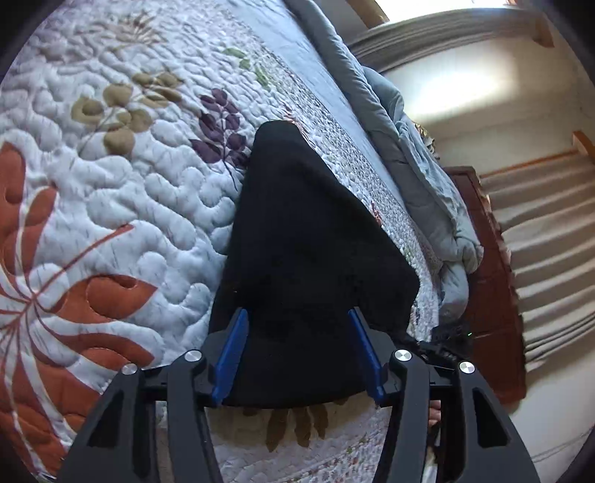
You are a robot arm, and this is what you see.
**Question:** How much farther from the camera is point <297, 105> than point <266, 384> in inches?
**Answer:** 8.0 inches.

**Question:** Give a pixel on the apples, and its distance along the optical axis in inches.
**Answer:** Not in frame.

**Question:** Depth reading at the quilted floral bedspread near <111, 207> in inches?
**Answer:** 3.1 inches.

